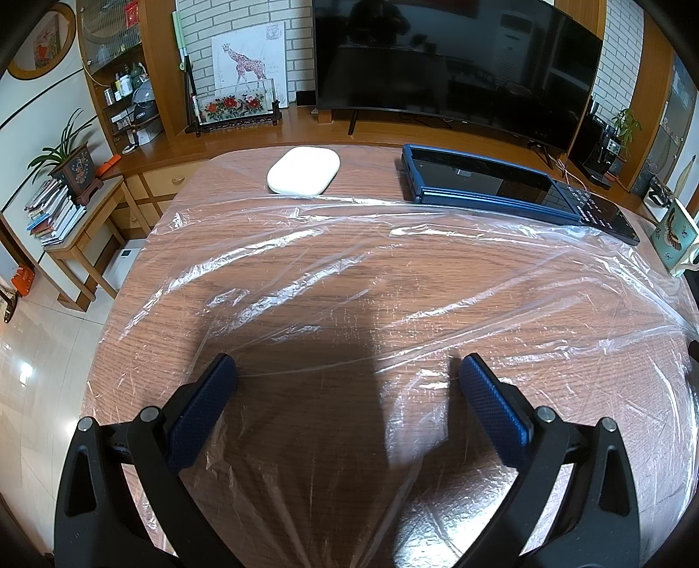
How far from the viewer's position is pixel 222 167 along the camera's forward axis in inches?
8.07

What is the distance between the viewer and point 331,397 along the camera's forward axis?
0.336ft

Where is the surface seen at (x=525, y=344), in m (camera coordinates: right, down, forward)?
(0.092, 0.030, 0.113)

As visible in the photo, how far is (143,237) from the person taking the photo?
125.7cm

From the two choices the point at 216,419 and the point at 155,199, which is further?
the point at 155,199

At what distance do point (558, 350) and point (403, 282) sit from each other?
98mm

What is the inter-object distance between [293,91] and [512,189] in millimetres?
1371

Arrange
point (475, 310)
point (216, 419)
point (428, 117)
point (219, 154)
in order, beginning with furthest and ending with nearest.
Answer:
point (428, 117) > point (219, 154) > point (475, 310) > point (216, 419)

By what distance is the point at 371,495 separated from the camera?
3.11 inches

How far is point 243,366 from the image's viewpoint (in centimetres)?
10.9

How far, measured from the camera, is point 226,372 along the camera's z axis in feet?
0.314

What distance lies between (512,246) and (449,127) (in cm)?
113.5

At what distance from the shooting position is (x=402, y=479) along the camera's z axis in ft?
0.270

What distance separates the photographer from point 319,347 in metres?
0.115

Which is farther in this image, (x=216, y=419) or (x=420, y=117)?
(x=420, y=117)

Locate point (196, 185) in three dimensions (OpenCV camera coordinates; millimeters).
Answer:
(-127, -85, 191)

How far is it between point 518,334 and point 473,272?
1.71 inches

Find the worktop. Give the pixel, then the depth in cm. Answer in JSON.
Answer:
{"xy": [245, 171], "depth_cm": 19.8}
